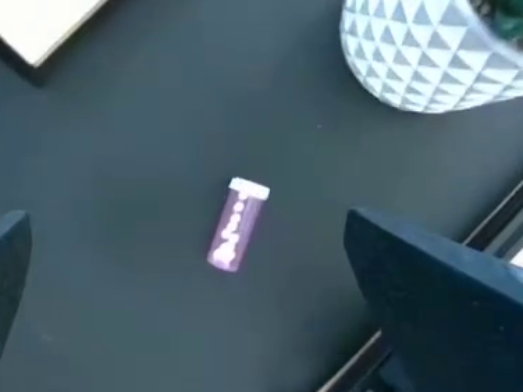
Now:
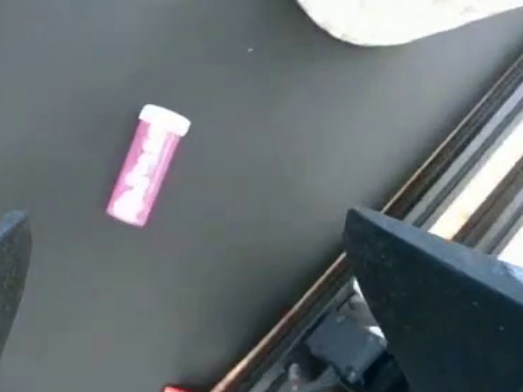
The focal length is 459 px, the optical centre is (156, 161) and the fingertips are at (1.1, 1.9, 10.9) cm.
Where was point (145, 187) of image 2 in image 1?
[236, 240]
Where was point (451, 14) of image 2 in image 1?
[486, 98]
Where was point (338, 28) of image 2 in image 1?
[395, 102]
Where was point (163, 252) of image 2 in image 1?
[252, 293]
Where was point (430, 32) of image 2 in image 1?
[477, 106]
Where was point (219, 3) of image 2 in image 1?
[291, 88]
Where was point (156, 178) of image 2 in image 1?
[244, 234]
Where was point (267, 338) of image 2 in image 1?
[345, 368]
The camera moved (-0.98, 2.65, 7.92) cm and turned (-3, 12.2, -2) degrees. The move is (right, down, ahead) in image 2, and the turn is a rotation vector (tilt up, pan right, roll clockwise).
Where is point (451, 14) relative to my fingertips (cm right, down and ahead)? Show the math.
In image 1: (486, 98)
Lens distortion: small
Without the rotation = (486, 98) rotated by (3, -12.2, 2) degrees = (360, 91)
Shift in x = 360 − 451 = -91 px
Pixels from centre = 360 − 156 = 204 px
Depth = (focal length × move right − pixels from centre × move ahead) / shift = (459 × (-0.98) − 204 × 7.92) / (-91) = (-449.82 − 1615.68) / (-91) = -2065.5 / (-91) = 22.7 cm
Right of the camera ≈ 14.8 cm
Down from the camera ≈ -7.4 cm
From the fingertips = (right, down, depth) − fingertips = (14.8, -7.4, 22.7) − (1.1, 1.9, 10.9) = (13.7, -9.3, 11.8) cm
If I closed now, would that point be between the fingertips? no
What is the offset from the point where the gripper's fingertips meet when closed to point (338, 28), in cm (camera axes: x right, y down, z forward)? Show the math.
In image 1: (395, 102)
Lens distortion: small
Without the rotation = (395, 102) rotated by (3, -12.2, 2) degrees = (285, 89)
Shift in y = 89 − 28 = 61 px
Pixels from centre = 89 − 161 = -72 px
Depth = (focal length × move down − pixels from centre × move ahead) / shift = (459 × 2.65 − (-72) × 7.92) / 61 = (1216.35 − (-570.24)) / 61 = 1786.59 / 61 = 29.3 cm
Right of the camera = (x − centre x) × depth / focal length = (338 − 156) × 29.3 / 459 = 11.6 cm
Down from the camera = (y − centre y) × depth / focal length = (28 − 161) × 29.3 / 459 = -8.5 cm
From the fingertips = (right, down, depth) − fingertips = (11.6, -8.5, 29.3) − (1.1, 1.9, 10.9) = (10.5, -10.4, 18.4) cm
If I closed now, would that point be between the fingertips? no
